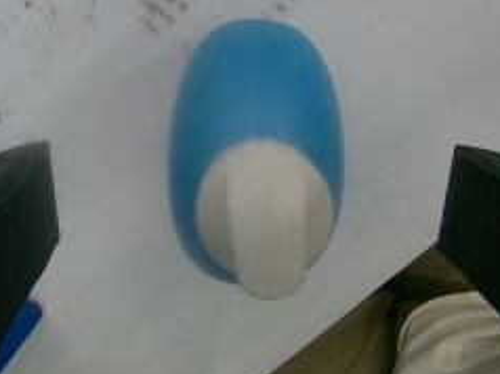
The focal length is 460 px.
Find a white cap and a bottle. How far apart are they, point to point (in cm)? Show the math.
White cap: at (265, 206), depth ≈ 10.0 cm
Bottle: at (255, 169), depth ≈ 10.4 cm
Gap across the image ≈ 0.8 cm
Depth gap = 10.4 - 10.0 = 0.4 cm
Distance = sqrt(gap across the image^2 + depth gap^2) = sqrt(0.8^2 + 0.4^2) = 0.9 cm
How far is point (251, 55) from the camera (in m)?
0.133
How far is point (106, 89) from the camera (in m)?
0.294
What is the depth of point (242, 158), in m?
0.107
